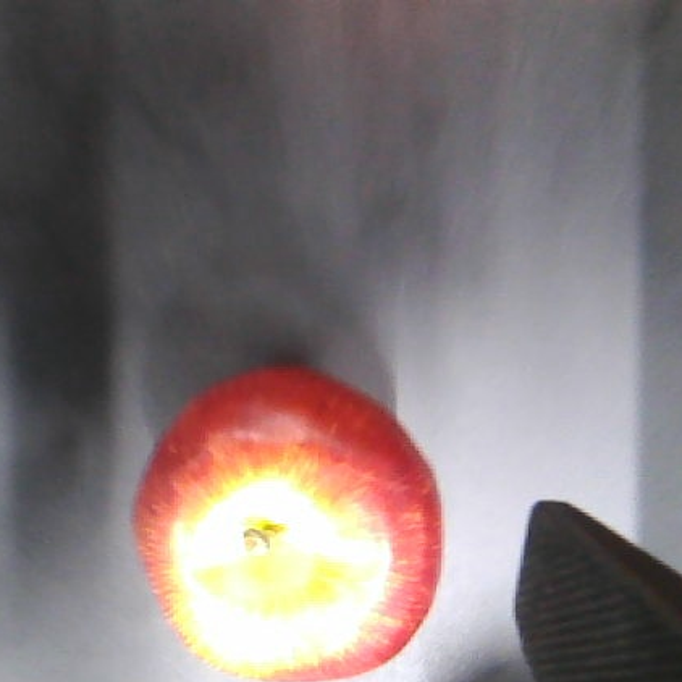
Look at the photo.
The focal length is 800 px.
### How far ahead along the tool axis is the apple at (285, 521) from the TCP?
It's 1.8 inches.

